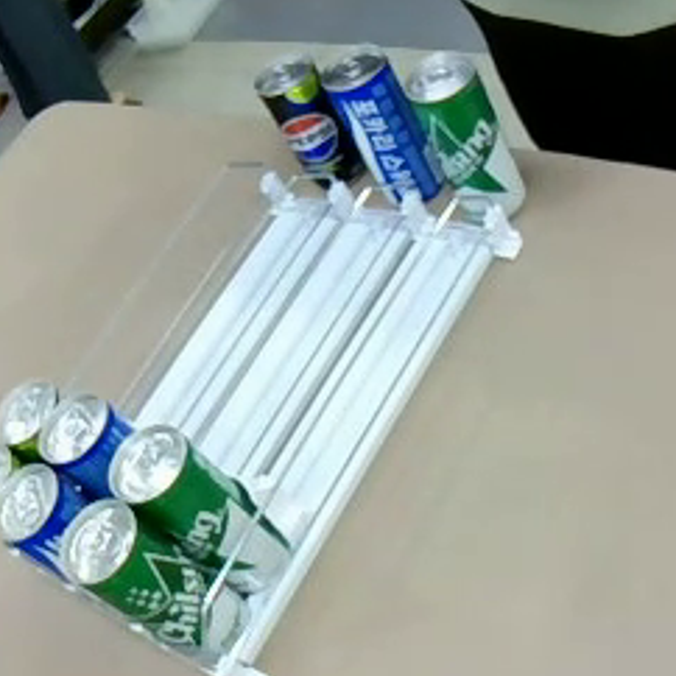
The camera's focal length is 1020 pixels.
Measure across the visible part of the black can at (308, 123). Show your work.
Actual size ≈ 11.2 cm
Endpoints: (277, 60), (337, 180)
Size in the image = √((337 - 277)² + (180 - 60)²) = 134 px
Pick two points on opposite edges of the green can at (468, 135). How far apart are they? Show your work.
Actual size ≈ 5.2 cm
Endpoints: (433, 152), (499, 122)
Size in the image = √((499 - 433)² + (152 - 122)²) = 72 px
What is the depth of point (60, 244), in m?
0.977
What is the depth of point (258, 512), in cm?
62.8
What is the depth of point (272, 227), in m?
0.848
